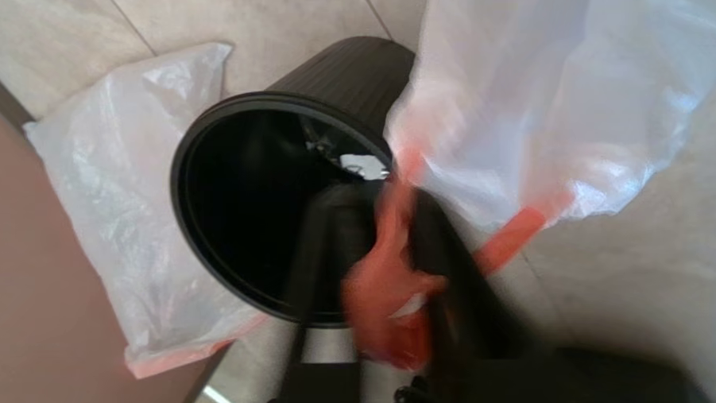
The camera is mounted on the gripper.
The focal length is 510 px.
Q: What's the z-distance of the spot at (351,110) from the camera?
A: 16.2 inches, roughly.
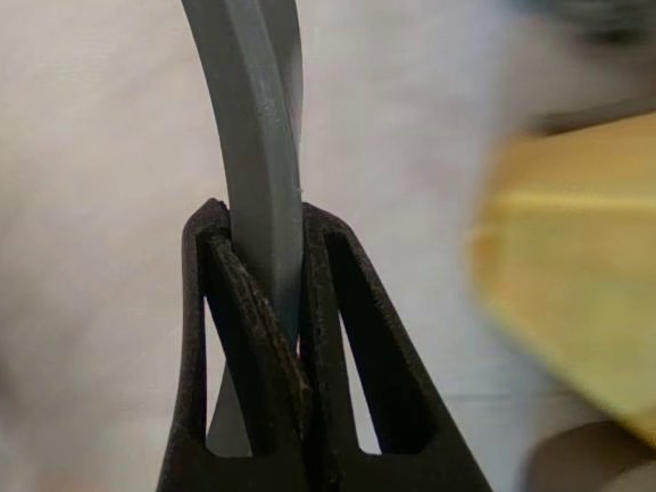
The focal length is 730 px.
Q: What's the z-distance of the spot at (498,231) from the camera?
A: 25.0 inches, roughly.
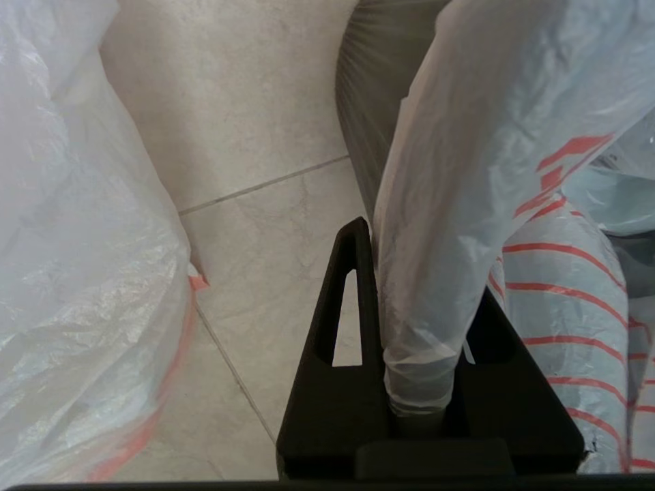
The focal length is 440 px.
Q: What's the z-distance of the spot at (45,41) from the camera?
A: 7.3 inches, roughly.
